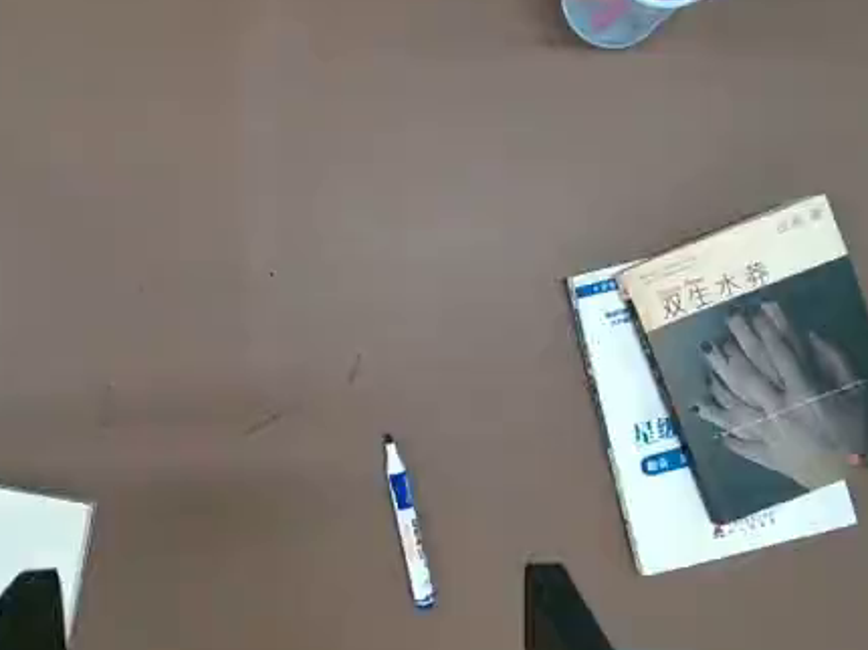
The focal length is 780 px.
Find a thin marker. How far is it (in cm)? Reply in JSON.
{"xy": [406, 525], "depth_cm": 60.0}
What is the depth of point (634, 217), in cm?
61.6
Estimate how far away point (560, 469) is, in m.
0.611
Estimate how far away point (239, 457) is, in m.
0.610
